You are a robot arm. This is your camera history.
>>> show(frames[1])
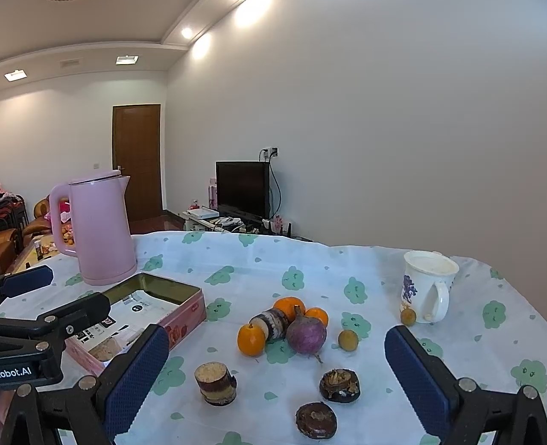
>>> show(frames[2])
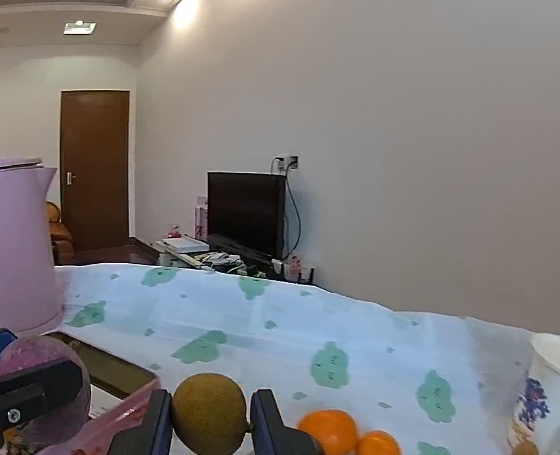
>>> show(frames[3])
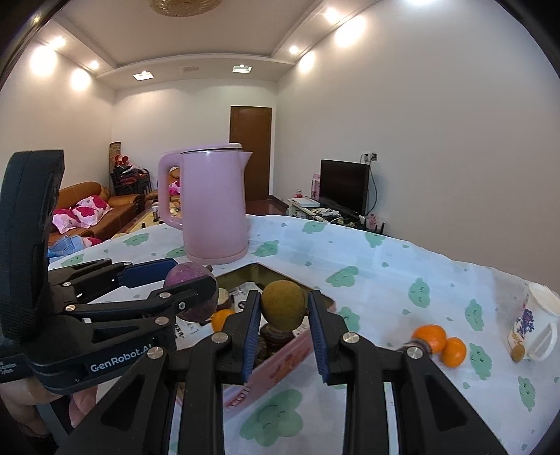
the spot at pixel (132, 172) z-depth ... 302.1 centimeters
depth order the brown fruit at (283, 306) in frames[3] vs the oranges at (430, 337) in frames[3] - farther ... the oranges
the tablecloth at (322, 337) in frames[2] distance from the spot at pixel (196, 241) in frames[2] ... 217.7 centimeters
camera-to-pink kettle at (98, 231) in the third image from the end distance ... 44.5 centimeters
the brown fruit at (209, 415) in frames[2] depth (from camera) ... 9.6 centimeters
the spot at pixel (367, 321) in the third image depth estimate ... 26.8 centimeters
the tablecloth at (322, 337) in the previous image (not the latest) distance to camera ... 39.3 centimeters
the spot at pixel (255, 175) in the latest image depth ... 432.7 centimeters
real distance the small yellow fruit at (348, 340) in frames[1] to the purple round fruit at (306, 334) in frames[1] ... 6.3 centimeters
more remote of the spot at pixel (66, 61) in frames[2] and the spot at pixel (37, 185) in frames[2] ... the spot at pixel (66, 61) in frames[2]
